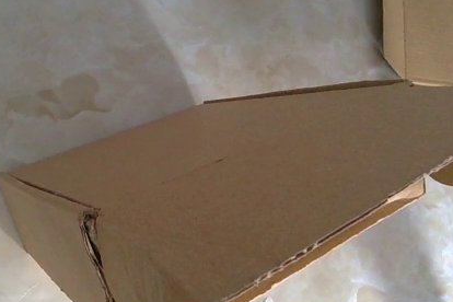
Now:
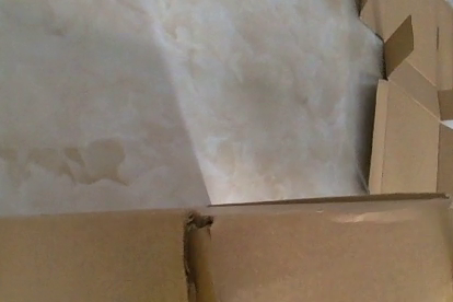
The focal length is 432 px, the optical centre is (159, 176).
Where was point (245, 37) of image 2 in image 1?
out of view
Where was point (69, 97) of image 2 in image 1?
[31, 44]
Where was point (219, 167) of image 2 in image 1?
[202, 74]
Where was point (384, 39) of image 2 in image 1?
out of view
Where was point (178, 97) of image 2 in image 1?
[143, 15]
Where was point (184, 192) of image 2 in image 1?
[168, 105]
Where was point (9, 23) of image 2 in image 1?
out of view
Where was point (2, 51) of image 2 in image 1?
out of view
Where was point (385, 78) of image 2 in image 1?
out of view
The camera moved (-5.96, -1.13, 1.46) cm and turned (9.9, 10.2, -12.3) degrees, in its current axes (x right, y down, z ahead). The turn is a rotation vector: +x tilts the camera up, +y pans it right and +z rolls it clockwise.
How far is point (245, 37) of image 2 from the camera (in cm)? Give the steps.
In image 1: out of view, so can't triangulate
Depth ≈ 34.3 cm
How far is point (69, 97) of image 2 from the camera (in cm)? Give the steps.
In image 1: (31, 44)
Lens distortion: small
With the camera's turn undone = (31, 44) rotated by (-9.9, -10.2, 12.3) degrees = (-25, 83)
Shift in x = -25 − 69 = -94 px
Pixels from centre = -25 − 159 = -184 px
Depth = (focal length × move right − pixels from centre × move ahead) / shift = (432 × (-5.96) − (-184) × 1.46) / (-94) = (-2574.72 − (-268.64)) / (-94) = -2306.08 / (-94) = 24.5 cm
